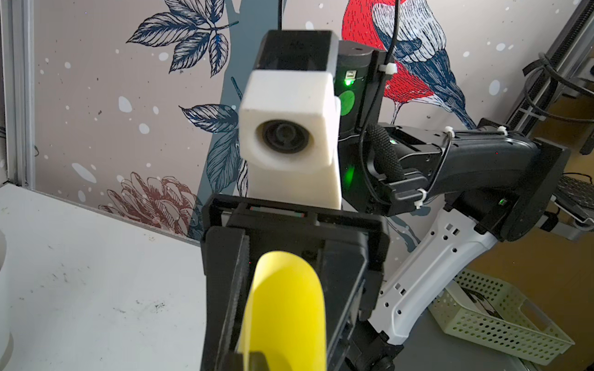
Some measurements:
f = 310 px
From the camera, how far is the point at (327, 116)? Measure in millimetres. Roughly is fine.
about 108 mm
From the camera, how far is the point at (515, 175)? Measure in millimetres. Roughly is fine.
about 391 mm
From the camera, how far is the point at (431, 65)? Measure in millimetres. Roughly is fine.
about 668 mm
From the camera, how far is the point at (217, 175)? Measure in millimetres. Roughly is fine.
about 724 mm
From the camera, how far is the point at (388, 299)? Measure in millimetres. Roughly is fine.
about 483 mm
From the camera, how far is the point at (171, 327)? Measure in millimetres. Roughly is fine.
about 503 mm
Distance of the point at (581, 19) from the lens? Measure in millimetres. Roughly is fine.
about 640 mm
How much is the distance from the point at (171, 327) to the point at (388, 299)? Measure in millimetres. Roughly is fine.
about 355 mm
